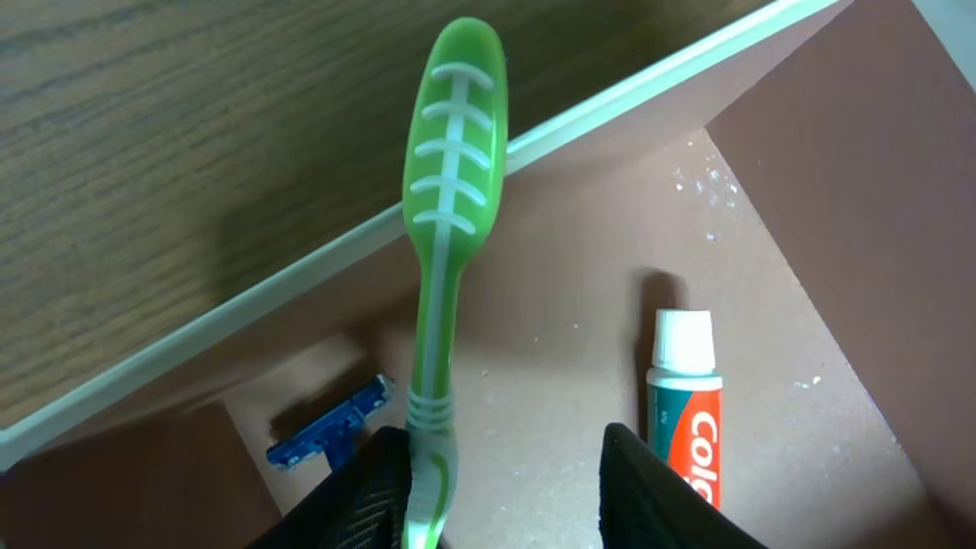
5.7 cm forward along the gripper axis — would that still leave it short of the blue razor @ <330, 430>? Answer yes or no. no
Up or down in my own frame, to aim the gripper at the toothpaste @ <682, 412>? down
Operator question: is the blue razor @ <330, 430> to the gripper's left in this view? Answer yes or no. yes
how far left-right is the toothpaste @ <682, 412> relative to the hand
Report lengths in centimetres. right by 5.6 cm
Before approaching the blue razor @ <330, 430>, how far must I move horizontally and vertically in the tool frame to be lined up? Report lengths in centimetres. left by 4.9 cm / down by 3.6 cm
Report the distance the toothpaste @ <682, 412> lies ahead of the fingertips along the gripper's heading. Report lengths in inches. approximately 1.6 in
